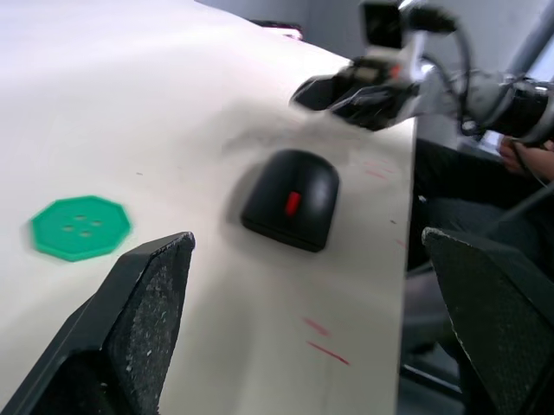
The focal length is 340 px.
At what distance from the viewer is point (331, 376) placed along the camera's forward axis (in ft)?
0.517

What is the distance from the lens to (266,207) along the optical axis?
0.710 ft

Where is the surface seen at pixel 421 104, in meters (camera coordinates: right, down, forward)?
(0.144, -0.099, 0.332)

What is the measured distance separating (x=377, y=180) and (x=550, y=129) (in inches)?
8.49

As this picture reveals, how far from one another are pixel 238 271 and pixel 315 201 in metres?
0.072

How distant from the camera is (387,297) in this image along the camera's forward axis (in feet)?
0.682

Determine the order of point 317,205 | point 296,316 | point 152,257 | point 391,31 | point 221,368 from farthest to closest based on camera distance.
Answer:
1. point 391,31
2. point 317,205
3. point 296,316
4. point 221,368
5. point 152,257

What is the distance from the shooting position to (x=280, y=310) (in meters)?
0.178

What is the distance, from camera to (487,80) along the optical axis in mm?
358

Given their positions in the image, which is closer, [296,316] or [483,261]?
[483,261]

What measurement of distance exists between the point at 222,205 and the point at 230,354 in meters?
0.108

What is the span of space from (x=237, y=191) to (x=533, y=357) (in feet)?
0.687

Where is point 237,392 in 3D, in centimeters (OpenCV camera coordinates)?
(-1.5, 7.7, 14.0)

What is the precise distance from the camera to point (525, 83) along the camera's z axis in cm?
36.5

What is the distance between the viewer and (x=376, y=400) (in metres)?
0.154

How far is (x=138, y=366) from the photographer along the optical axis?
6.4 cm

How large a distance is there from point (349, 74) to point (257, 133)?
102mm

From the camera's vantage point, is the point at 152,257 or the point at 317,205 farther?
the point at 317,205

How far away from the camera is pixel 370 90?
297mm

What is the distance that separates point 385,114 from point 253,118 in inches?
5.27

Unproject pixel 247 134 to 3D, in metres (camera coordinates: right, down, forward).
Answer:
(-0.027, -0.068, 0.327)

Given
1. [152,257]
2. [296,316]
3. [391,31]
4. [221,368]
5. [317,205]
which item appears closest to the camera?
[152,257]

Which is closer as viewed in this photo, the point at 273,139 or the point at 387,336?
the point at 387,336
